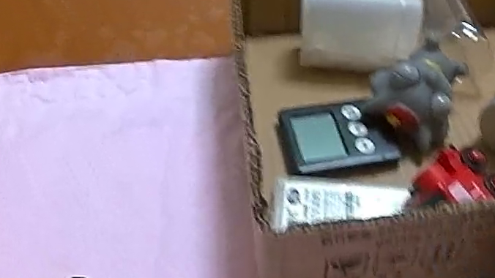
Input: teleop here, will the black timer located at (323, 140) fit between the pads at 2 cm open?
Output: No
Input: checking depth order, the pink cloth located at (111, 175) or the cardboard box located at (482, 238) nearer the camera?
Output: The cardboard box
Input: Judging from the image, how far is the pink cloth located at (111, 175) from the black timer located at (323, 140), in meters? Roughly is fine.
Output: Approximately 0.14 m
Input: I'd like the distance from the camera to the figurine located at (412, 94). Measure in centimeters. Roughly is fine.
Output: Approximately 31 cm
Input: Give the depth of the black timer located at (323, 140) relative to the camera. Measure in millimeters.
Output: Approximately 323 mm
